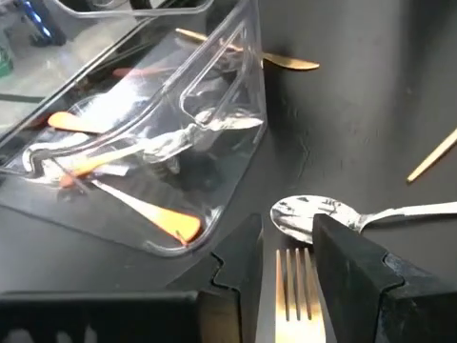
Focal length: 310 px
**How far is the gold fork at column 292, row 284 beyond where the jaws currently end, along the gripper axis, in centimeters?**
roughly 3.7 cm

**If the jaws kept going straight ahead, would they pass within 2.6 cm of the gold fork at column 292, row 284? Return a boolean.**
false

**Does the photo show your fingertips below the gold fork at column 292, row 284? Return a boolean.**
false

